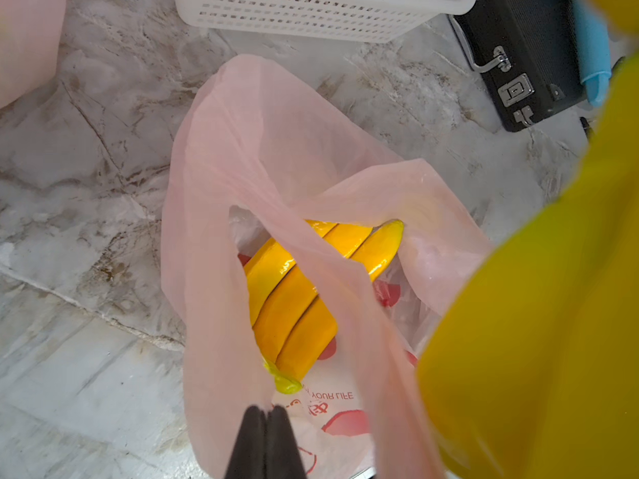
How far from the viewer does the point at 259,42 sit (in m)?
0.378

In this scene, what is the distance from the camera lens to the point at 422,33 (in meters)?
0.514

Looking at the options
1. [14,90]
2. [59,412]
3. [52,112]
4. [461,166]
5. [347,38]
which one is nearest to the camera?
[14,90]

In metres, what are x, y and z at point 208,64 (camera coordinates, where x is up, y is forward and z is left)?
(0.173, 0.345, 0.118)

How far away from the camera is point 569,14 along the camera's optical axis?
1.904 feet

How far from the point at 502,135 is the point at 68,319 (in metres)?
0.597

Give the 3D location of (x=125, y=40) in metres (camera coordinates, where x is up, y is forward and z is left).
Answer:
(0.182, 0.306, 0.190)

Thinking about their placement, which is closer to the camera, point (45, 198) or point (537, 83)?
point (45, 198)

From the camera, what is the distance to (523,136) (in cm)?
58.3

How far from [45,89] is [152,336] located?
224 millimetres

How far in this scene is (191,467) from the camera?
0.930 feet

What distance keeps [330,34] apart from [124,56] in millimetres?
232

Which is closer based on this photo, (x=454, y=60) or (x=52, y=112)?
(x=52, y=112)

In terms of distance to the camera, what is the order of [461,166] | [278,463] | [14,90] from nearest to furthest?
1. [278,463]
2. [14,90]
3. [461,166]

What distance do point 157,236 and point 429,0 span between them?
1.143 feet

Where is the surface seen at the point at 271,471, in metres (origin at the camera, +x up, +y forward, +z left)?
(-0.044, 0.070, 0.010)

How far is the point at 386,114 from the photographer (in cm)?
45.5

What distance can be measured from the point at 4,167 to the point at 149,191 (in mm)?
113

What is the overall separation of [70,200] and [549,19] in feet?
2.204

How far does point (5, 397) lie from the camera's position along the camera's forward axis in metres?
0.226

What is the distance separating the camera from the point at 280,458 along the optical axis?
7.4 centimetres

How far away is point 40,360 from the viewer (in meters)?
0.240

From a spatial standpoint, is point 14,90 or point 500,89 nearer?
point 14,90
